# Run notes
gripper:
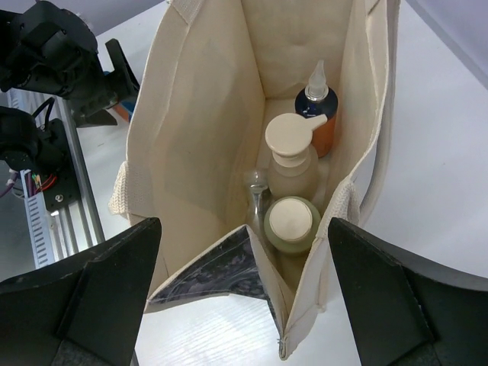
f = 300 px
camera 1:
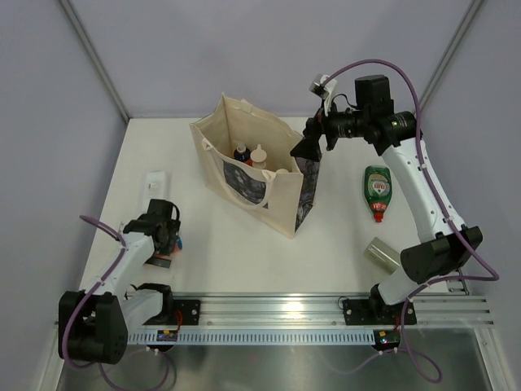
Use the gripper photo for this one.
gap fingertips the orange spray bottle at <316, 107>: 0.27 meters
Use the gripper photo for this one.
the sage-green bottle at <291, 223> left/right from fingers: right 0.05 meters
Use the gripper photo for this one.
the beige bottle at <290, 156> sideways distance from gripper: right 0.05 meters
